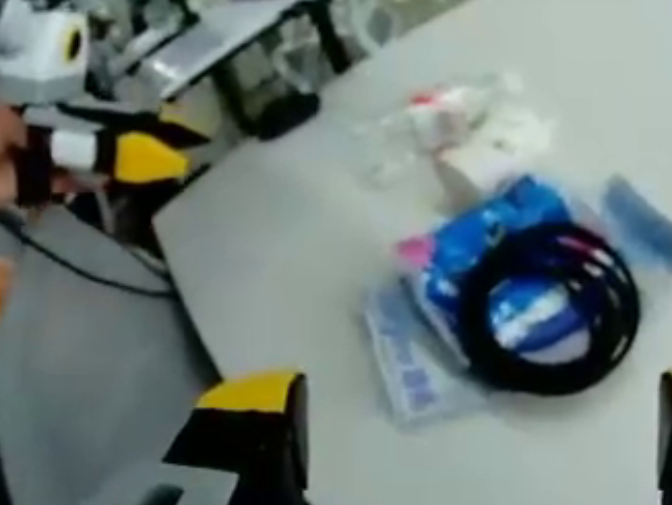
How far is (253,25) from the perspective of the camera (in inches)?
20.25

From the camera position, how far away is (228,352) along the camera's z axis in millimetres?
351

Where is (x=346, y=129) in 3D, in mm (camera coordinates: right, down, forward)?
(10, -146, 515)

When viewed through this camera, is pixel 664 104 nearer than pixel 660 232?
No

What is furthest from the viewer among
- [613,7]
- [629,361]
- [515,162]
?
[613,7]

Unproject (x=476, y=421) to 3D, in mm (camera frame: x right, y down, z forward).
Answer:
(73, 98, 228)

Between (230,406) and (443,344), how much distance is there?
0.18 meters

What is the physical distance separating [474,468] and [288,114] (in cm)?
48.6

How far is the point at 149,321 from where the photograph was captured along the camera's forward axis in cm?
40.1

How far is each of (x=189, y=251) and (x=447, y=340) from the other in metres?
0.33

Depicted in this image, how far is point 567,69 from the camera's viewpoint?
415 millimetres

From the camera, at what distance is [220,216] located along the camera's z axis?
50.0 cm

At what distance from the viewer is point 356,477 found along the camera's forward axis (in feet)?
0.78

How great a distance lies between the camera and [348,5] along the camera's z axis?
50.12 inches

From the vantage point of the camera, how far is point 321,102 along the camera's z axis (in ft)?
1.89

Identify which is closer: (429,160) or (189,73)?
(429,160)

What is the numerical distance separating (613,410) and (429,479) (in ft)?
0.35

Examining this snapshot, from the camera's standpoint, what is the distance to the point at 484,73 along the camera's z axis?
47.9 centimetres

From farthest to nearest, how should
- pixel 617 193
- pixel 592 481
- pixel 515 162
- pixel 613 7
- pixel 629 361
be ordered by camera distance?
pixel 613 7
pixel 515 162
pixel 617 193
pixel 629 361
pixel 592 481

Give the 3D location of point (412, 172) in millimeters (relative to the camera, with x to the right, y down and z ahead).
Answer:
(71, -75, 404)

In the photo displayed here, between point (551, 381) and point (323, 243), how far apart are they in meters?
0.24

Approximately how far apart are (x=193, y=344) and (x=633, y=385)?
0.36m

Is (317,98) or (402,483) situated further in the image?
(317,98)
